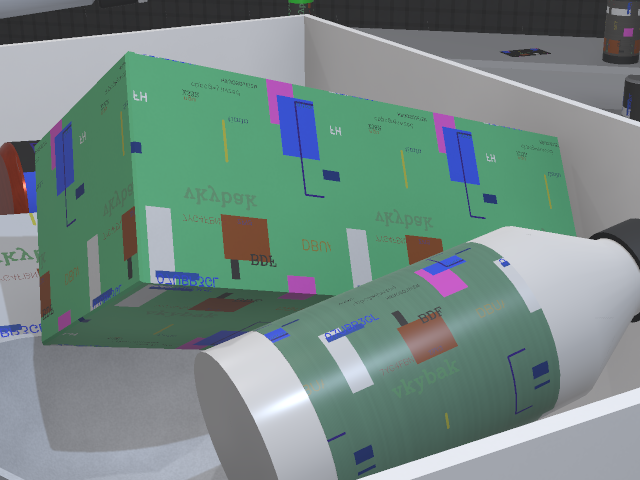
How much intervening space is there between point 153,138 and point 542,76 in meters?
2.085

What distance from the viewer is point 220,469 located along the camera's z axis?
0.365 metres

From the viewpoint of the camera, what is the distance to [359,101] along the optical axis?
36.3 cm

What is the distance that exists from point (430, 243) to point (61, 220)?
121 millimetres

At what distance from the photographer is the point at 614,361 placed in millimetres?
416

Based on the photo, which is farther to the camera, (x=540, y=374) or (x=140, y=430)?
(x=140, y=430)

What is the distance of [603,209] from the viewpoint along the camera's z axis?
0.406 metres

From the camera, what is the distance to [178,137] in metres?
0.315

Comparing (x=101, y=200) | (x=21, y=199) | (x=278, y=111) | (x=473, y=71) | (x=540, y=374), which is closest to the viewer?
(x=540, y=374)

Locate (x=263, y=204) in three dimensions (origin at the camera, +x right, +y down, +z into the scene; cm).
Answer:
(-1.7, -1.1, 32.6)

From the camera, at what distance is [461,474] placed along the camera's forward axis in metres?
0.187

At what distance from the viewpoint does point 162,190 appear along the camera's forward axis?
0.307 metres

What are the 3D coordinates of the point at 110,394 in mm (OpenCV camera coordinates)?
(-72, 53, 371)

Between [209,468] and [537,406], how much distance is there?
0.122m

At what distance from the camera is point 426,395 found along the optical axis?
0.911ft

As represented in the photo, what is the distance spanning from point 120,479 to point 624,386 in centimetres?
19.3

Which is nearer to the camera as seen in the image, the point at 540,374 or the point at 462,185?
the point at 540,374
